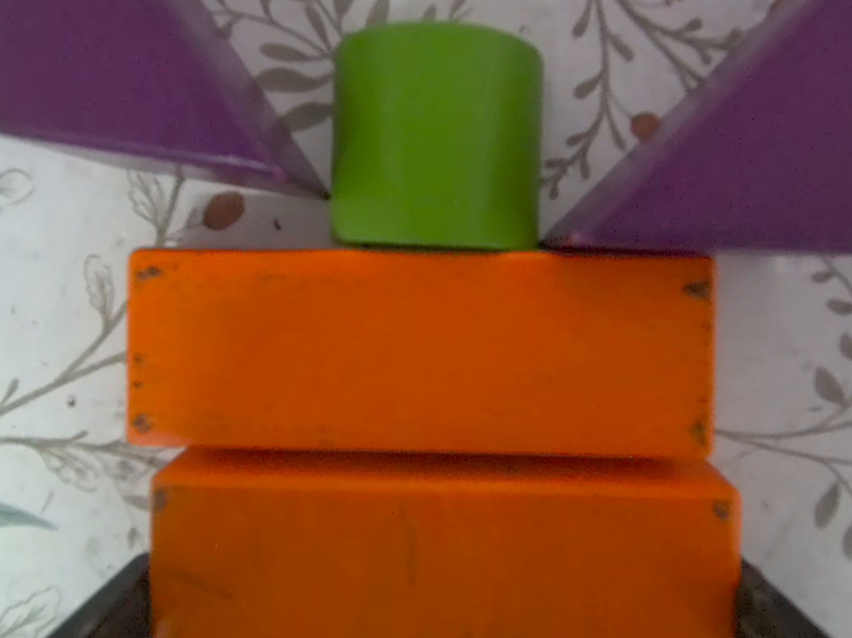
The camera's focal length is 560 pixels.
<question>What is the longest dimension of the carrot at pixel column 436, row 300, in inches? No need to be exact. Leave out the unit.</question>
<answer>3</answer>
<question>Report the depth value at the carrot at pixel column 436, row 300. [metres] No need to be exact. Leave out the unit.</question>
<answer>0.08</answer>
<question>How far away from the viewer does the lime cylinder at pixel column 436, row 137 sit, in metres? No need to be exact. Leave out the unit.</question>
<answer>0.08</answer>
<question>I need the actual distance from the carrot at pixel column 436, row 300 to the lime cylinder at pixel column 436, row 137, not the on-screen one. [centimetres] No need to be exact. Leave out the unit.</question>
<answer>2</answer>
